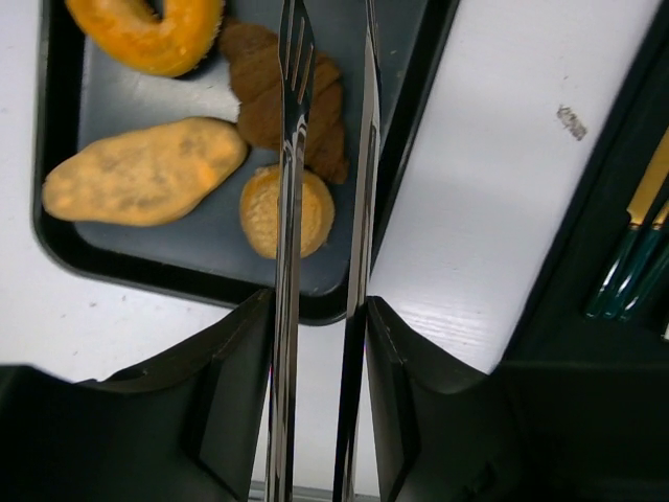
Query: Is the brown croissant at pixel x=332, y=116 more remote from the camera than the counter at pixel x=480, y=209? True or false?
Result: False
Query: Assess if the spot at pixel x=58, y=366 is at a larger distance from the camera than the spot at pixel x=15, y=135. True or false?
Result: True
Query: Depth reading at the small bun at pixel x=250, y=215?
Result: 27.1 centimeters
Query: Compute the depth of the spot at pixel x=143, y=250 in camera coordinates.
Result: 31.1 centimeters
